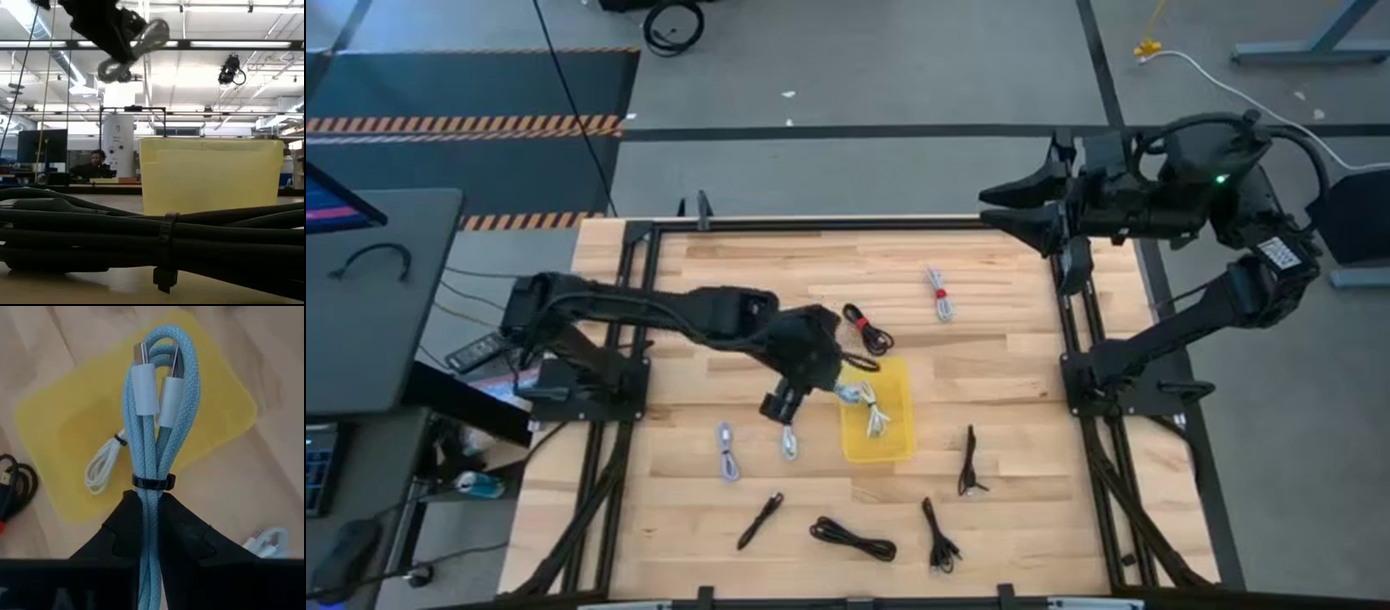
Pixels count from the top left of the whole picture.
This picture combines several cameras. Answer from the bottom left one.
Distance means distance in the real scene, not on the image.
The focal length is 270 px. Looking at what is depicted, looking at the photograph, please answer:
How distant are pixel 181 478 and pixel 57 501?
13.9 cm

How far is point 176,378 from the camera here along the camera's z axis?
100 millimetres

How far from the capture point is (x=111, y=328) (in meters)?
0.330

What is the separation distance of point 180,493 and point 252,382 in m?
0.145

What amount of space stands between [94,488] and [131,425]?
0.200 m

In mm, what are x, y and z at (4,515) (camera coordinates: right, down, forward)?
(-158, 62, 277)

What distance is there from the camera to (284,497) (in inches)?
11.35

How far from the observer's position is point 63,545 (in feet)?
0.945

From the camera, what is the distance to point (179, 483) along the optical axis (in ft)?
0.967

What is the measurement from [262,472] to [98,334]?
24.7 centimetres

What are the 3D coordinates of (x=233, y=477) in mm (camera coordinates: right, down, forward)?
(84, 20, 293)

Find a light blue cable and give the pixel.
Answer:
[148,420]

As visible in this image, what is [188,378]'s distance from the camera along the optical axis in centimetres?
9.8

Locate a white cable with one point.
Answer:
(105, 466)

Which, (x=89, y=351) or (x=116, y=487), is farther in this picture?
(x=89, y=351)

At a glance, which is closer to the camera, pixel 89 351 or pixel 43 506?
pixel 43 506

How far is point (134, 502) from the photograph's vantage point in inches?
3.69

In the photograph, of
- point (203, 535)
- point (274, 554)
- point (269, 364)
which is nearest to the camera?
point (203, 535)

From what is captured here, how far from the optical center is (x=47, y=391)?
0.320m
